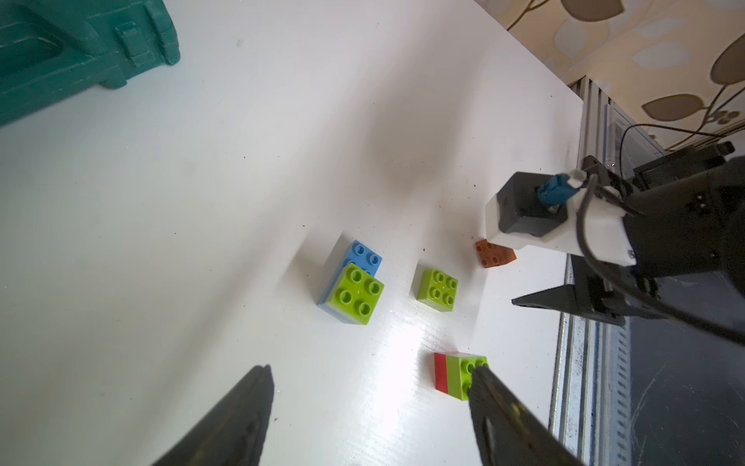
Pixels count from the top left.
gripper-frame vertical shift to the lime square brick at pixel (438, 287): Down: 8cm
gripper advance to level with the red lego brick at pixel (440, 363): 11cm
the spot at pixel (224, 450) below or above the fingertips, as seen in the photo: Below
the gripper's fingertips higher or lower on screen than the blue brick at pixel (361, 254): Lower
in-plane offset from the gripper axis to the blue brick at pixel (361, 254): Left: 1cm and down: 4cm
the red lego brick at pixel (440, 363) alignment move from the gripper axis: Right: 7cm and down: 13cm
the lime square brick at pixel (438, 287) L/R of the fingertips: Right
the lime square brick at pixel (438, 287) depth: 26cm
